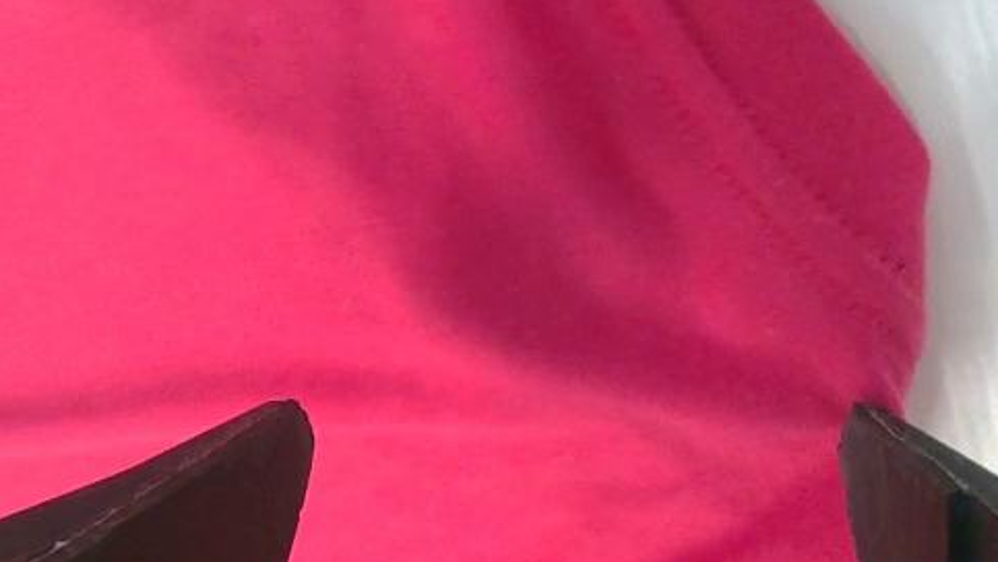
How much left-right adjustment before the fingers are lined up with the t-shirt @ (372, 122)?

left: 3.8 cm

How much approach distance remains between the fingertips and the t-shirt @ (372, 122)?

about 5.9 cm

